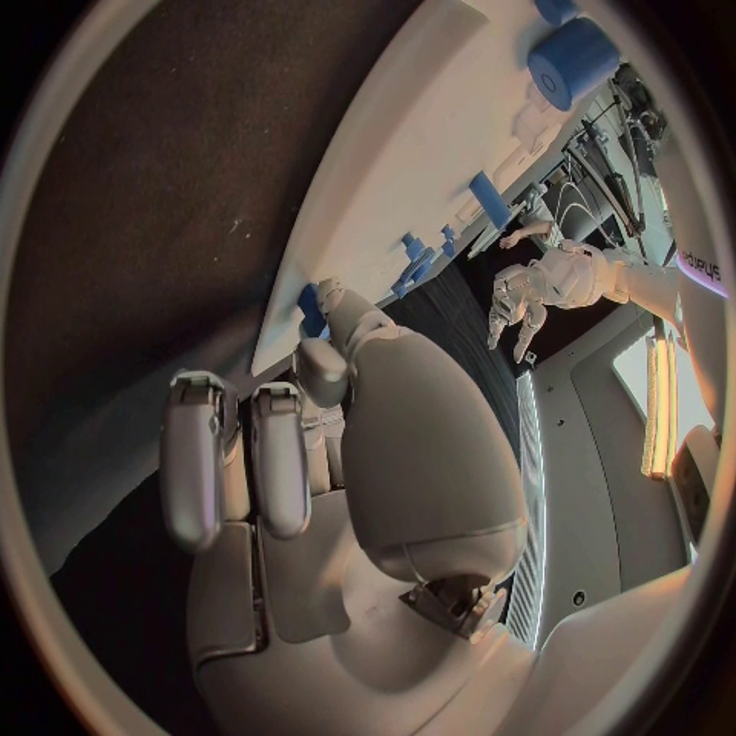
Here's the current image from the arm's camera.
The distance between the lens and the white board at pixel <414, 170> is 7.6 centimeters.
Of pixel <244, 230> and pixel <269, 364>, the one in front from the camera's view is pixel <244, 230>.
Checking pixel <186, 339> against pixel <474, 293>, the one with less depth is pixel <186, 339>.
From the lens, pixel <485, 192> is about 11.2 centimeters away.
Ranking pixel <295, 195> and pixel <497, 359> by depth, the farther comes out as pixel <497, 359>.
